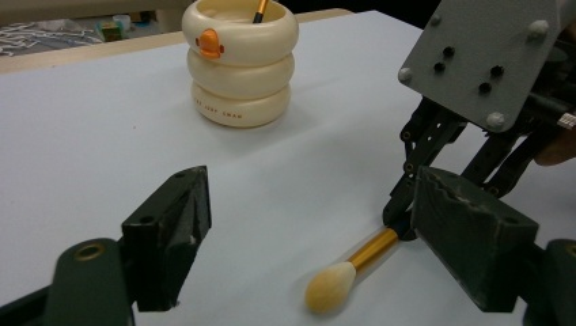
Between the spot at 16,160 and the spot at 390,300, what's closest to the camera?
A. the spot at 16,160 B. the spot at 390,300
B.

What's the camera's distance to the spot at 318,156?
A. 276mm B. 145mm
A.

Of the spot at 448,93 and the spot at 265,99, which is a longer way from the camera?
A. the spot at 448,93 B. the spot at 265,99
B.

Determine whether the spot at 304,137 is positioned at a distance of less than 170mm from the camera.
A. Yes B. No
B.

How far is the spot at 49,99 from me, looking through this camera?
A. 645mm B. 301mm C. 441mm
B.

